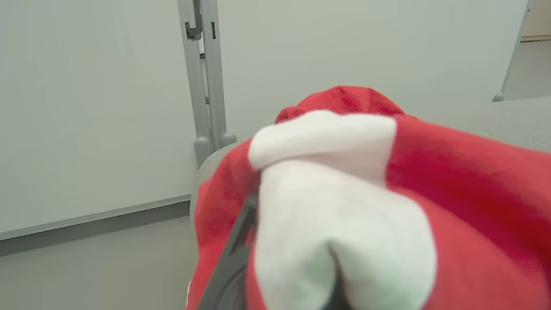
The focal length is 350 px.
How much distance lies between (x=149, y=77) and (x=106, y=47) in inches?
4.04

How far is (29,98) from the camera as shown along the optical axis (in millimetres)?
691

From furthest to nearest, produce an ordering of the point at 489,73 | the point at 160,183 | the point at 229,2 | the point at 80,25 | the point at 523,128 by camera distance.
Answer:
the point at 489,73 → the point at 160,183 → the point at 229,2 → the point at 80,25 → the point at 523,128

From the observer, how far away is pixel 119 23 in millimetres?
700

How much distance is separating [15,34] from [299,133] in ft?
2.542

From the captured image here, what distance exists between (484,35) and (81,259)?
1.261 metres

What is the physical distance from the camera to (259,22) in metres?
0.799

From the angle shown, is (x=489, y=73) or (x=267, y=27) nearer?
(x=267, y=27)

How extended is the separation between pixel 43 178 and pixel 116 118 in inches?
8.67

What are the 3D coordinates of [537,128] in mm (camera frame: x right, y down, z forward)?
(415, -42, 556)

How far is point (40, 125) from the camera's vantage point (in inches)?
28.26

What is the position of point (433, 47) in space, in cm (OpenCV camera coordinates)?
(44.5, -30.2, 100.0)

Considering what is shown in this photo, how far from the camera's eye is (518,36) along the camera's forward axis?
1.090m

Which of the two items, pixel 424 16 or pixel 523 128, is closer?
pixel 523 128

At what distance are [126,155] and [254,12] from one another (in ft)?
1.462

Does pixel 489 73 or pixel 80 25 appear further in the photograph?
pixel 489 73

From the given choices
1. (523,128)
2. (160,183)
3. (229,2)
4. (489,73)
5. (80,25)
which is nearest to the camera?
(523,128)

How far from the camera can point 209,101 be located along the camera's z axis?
84.0 cm

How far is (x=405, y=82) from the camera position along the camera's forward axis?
1016 millimetres

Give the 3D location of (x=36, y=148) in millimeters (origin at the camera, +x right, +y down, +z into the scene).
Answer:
(-526, -14, 734)

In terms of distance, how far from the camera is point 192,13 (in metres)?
0.745

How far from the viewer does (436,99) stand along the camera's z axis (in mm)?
1085

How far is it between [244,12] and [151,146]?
380 mm
